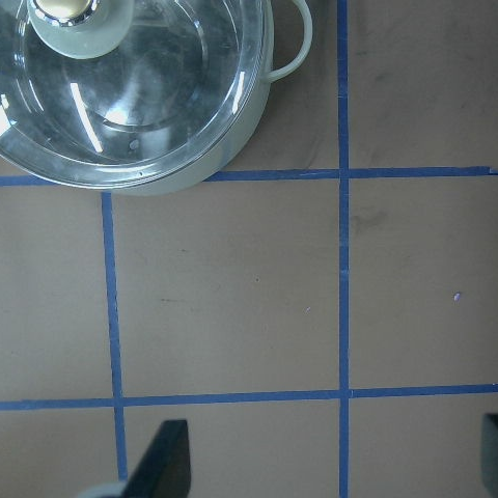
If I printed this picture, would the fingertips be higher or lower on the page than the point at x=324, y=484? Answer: higher
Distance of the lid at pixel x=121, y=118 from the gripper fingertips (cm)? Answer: 31 centimetres
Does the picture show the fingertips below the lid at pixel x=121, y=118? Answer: yes
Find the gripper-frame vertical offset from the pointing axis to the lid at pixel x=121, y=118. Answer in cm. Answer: 14 centimetres up
